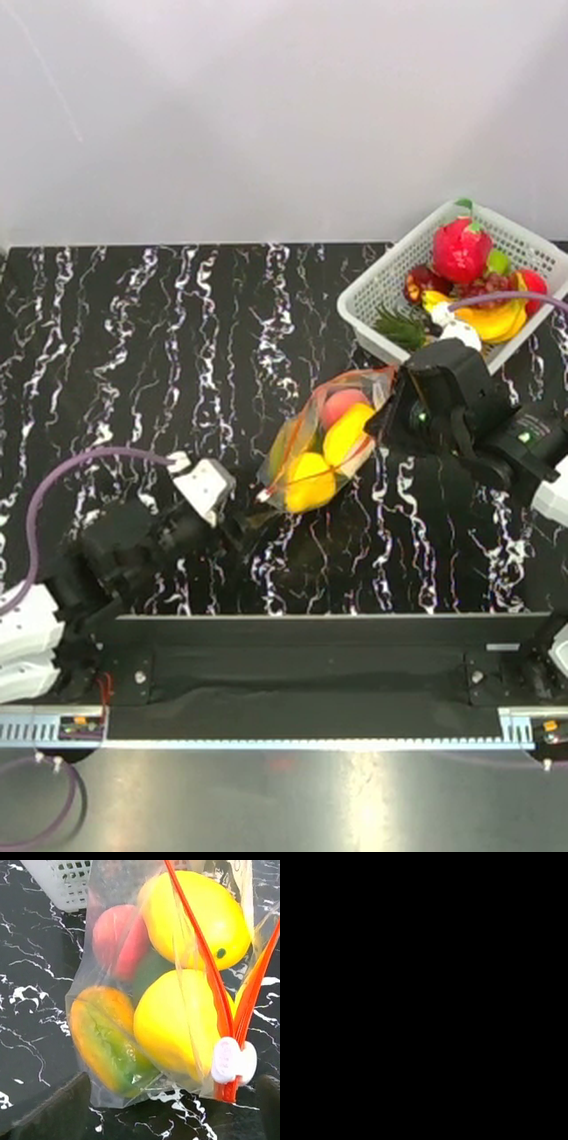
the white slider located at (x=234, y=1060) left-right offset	Right 21 mm
